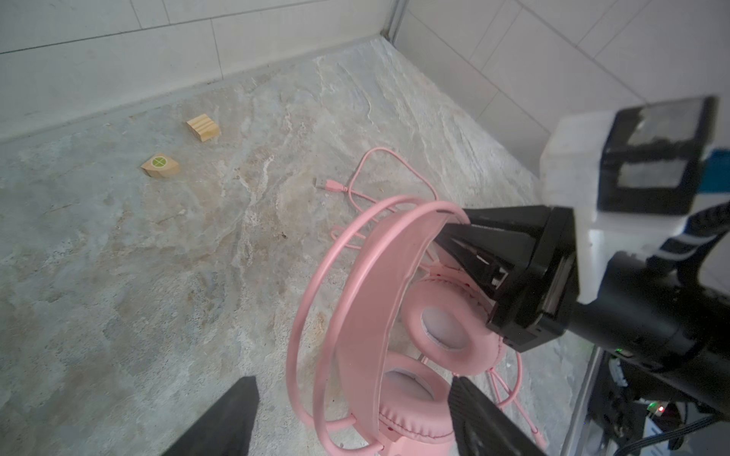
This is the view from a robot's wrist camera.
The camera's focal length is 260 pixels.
- camera to the surface at x=579, y=46 longer than camera to the surface at x=468, y=48? Return a boolean.
- False
- Camera distance of the surface at x=55, y=26?
- 29.1 cm.
- Tell me the distance from the viewpoint to the surface at x=159, y=419.
- 24.0 cm.
- At what distance from the camera does the surface at x=162, y=295 appear?
- 28.3 cm.
